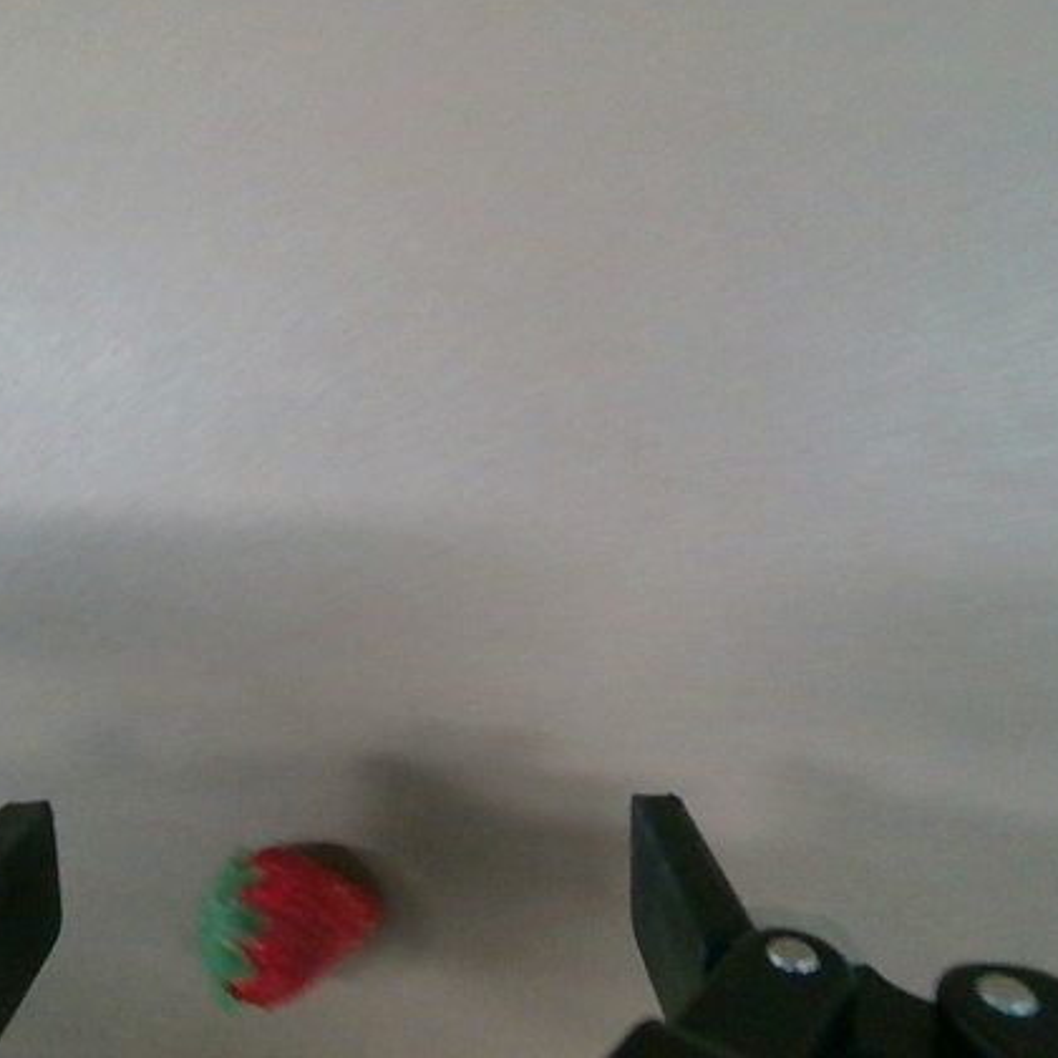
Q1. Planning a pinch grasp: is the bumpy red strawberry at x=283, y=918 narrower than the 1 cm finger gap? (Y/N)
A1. N.

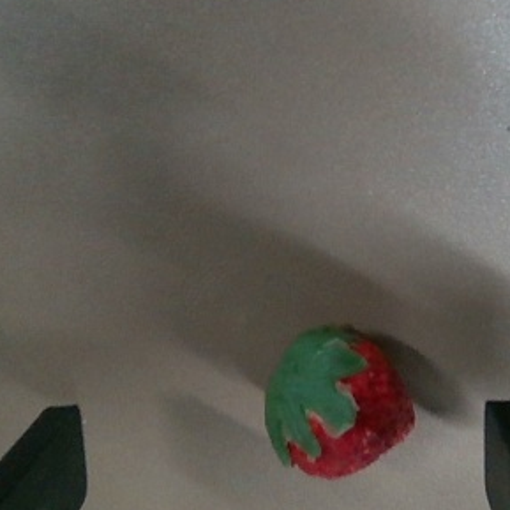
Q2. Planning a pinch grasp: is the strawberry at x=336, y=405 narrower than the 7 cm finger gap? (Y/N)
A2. Y.

